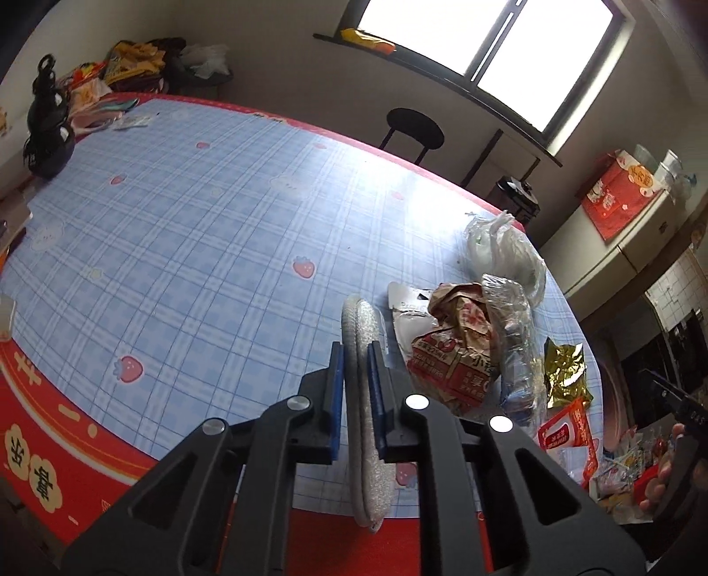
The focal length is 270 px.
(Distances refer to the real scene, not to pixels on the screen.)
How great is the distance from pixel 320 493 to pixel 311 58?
4.630ft

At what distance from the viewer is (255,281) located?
0.868 ft

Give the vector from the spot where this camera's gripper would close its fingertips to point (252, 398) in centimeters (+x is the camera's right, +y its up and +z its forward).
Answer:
(-8.2, -5.8, 6.7)

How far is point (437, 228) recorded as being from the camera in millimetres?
448

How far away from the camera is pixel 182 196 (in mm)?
293

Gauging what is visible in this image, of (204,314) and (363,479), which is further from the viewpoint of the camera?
(204,314)

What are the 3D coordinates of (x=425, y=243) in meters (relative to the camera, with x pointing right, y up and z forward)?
(0.108, 0.062, 0.406)

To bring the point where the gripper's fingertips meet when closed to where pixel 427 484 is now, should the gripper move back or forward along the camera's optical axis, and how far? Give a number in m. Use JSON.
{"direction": "back", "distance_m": 0.084}

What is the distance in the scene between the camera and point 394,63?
935mm

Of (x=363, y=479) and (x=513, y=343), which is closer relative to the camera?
(x=363, y=479)

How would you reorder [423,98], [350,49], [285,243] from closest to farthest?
[285,243], [350,49], [423,98]

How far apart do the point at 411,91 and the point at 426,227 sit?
3.422ft

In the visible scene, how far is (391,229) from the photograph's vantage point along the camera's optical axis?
398 mm

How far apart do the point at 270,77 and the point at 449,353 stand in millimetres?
1363

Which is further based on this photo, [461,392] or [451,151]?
[451,151]

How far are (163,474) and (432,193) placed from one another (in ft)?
1.90

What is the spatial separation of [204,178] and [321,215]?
182mm

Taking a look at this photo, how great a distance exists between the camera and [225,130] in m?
0.42

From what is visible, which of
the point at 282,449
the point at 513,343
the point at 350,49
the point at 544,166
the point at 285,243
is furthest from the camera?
the point at 544,166

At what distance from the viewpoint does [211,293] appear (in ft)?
0.78

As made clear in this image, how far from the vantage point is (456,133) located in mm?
1216

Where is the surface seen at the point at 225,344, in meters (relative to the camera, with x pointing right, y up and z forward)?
(-0.112, -0.052, 0.215)

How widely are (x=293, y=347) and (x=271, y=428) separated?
18.0 centimetres

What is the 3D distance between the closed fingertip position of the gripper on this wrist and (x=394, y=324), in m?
0.15

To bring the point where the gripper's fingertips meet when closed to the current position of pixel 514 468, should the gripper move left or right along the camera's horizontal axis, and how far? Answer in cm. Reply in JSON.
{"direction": "right", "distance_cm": 3.8}

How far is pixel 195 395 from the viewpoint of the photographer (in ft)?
0.59

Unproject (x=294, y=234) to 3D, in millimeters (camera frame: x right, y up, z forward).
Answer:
(-72, 61, 323)
